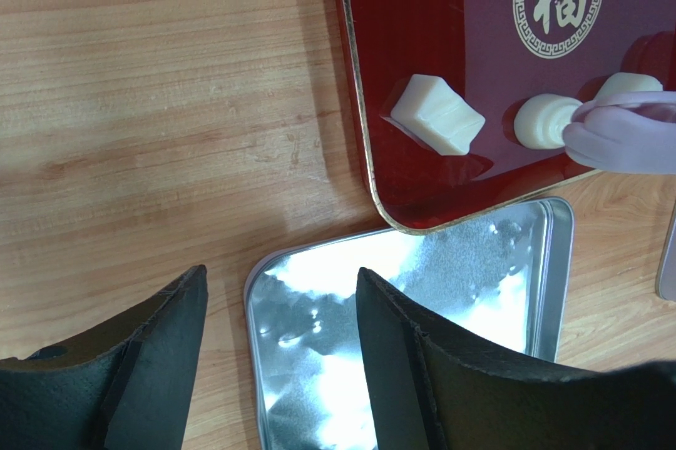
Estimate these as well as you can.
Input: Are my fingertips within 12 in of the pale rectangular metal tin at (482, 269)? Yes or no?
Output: Yes
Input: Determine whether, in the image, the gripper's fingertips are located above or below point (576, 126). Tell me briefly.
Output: The gripper's fingertips appear below point (576, 126) in the image.
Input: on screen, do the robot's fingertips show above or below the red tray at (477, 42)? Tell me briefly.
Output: The robot's fingertips appear below the red tray at (477, 42) in the picture.
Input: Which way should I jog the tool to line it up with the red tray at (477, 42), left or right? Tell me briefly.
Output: The red tray at (477, 42) lies to the gripper's right.
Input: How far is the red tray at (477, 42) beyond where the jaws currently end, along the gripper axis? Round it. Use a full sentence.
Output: Only counting the approach direction, the red tray at (477, 42) is forward of the fingertip plane by 10 cm.
